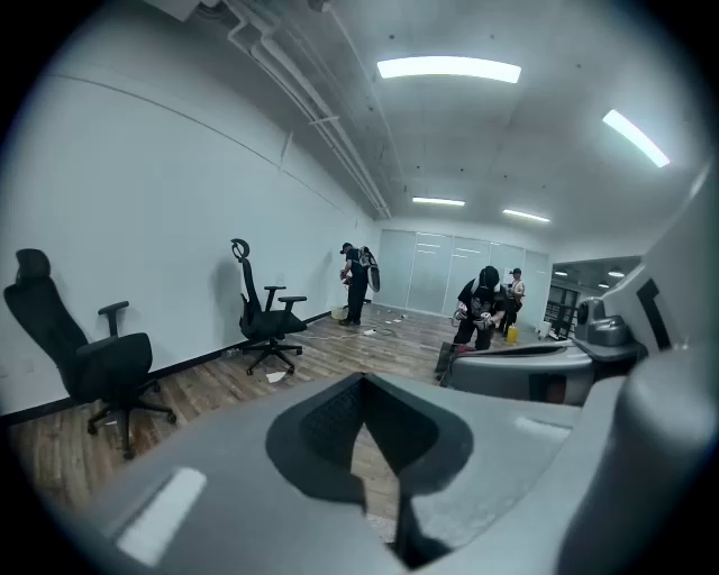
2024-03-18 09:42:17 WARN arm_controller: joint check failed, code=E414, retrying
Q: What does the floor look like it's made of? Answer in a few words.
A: Brown wood planks
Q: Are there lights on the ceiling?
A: Yes, there are several bright lights on the ceiling.
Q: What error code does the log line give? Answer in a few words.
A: E414
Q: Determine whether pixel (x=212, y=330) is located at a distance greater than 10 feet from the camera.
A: nope
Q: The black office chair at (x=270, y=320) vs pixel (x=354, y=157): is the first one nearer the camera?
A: yep
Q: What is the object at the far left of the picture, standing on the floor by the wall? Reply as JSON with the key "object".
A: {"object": "black office chair"}
